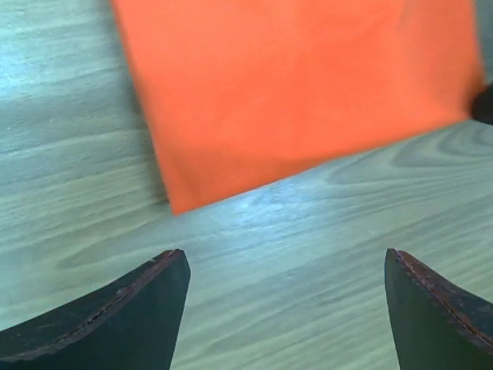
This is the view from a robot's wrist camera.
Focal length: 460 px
The cloth at (291, 47) sits 116 millimeters from the gripper's fingertips.
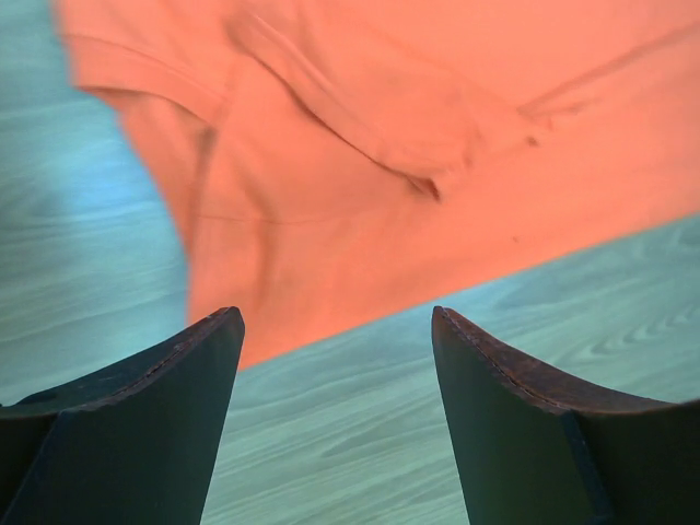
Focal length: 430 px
The t-shirt at (358, 161) sits 136 millimeters from the gripper's fingertips.
